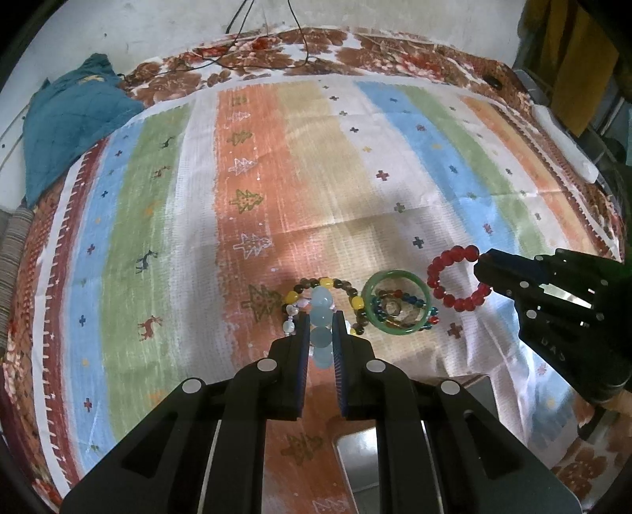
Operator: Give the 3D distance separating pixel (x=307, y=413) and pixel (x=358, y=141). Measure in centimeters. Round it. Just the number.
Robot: 37
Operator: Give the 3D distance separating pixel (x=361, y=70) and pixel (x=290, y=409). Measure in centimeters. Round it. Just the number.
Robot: 72
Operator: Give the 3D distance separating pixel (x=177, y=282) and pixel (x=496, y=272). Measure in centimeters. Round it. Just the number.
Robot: 30
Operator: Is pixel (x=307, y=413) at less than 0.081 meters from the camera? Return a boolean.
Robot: false
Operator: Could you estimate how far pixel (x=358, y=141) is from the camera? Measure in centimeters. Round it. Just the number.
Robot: 35
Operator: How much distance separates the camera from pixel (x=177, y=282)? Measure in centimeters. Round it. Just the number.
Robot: 23
